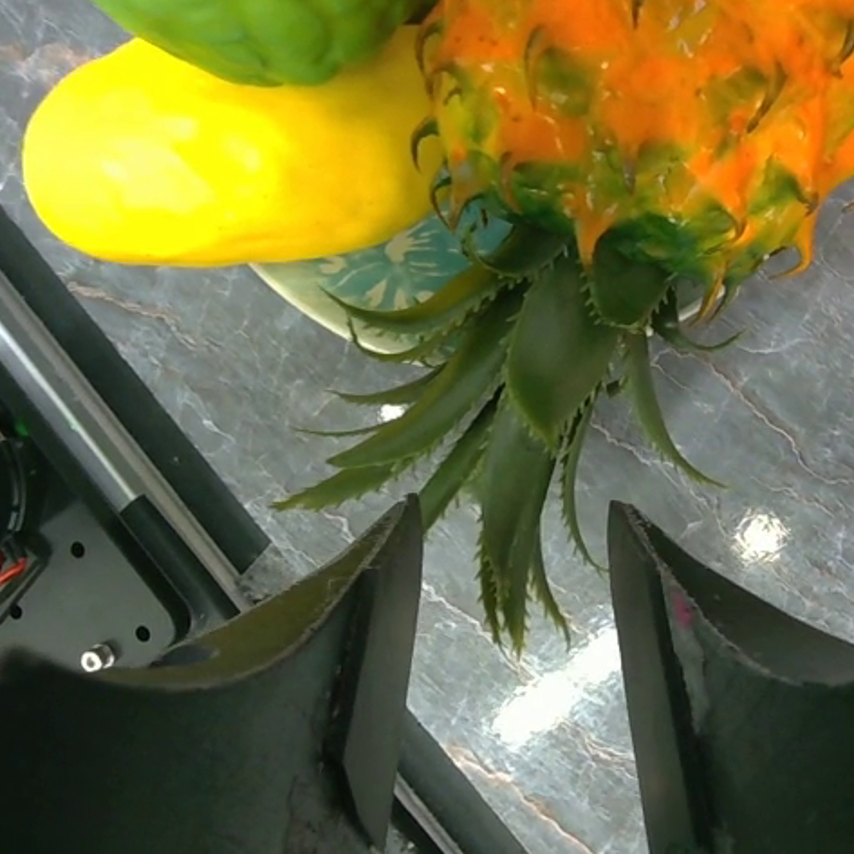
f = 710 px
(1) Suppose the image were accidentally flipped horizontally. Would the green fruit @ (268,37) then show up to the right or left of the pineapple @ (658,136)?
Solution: right
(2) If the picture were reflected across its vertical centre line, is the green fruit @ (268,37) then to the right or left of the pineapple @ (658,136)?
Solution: right
